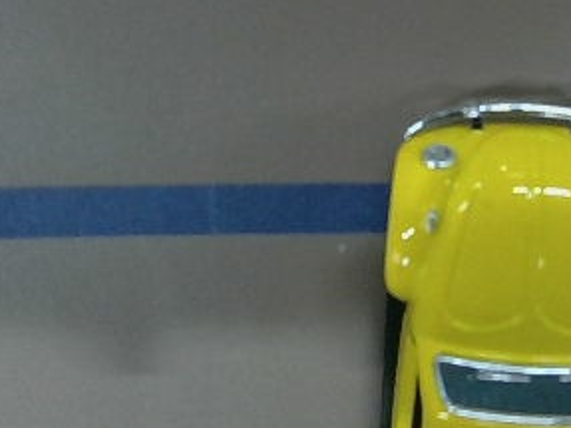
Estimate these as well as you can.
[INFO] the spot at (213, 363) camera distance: 18 cm.
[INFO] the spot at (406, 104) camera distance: 17 cm.
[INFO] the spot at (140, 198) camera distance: 18 cm.
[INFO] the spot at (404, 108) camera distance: 17 cm.
